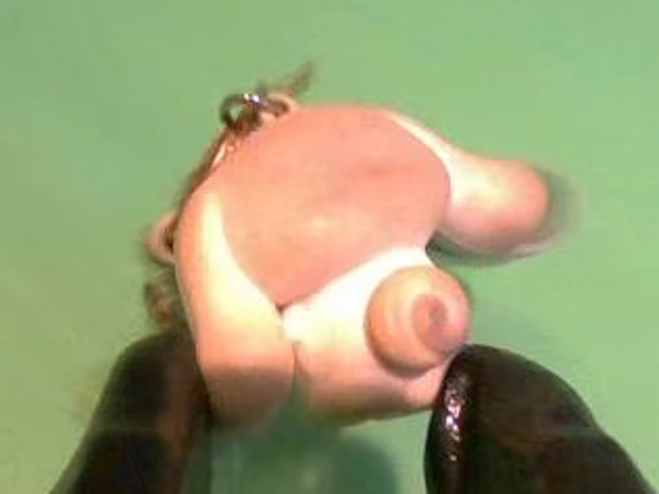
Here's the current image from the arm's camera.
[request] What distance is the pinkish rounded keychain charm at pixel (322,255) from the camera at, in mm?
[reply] 96 millimetres.
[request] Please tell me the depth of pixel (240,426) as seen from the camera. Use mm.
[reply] 95 millimetres.
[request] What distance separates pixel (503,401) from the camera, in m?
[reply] 0.085 metres.
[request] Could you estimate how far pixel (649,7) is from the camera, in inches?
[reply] 10.3 inches.
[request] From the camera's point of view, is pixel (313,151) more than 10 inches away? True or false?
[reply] False.
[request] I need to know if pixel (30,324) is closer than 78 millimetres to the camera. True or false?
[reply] False.
